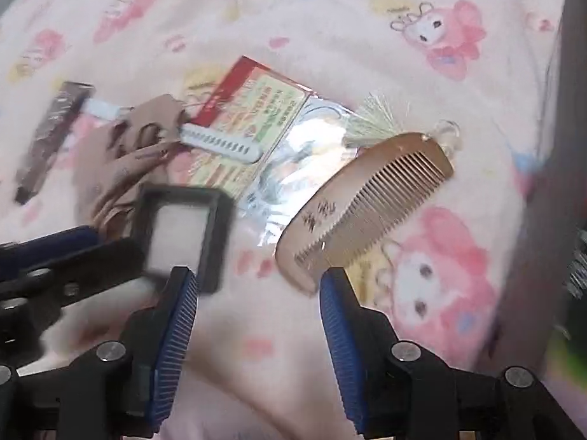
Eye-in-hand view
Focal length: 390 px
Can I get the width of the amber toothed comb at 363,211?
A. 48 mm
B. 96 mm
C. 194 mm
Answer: A
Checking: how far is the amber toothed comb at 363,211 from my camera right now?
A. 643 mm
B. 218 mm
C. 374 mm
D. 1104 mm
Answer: B
